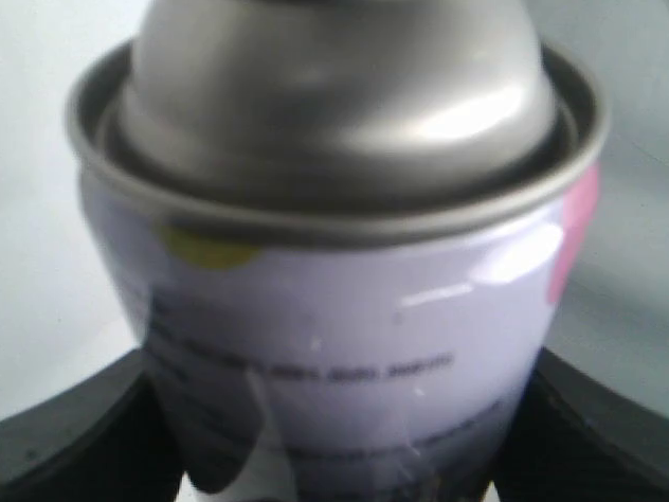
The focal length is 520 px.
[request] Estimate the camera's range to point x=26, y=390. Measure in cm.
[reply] approximately 17.9 cm
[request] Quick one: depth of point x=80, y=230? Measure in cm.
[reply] approximately 18.7 cm
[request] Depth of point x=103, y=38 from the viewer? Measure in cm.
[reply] approximately 18.5 cm
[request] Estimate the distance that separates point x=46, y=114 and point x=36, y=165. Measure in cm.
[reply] approximately 1.7 cm
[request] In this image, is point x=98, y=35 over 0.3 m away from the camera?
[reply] no
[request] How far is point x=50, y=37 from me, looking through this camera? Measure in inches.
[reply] approximately 6.7 in
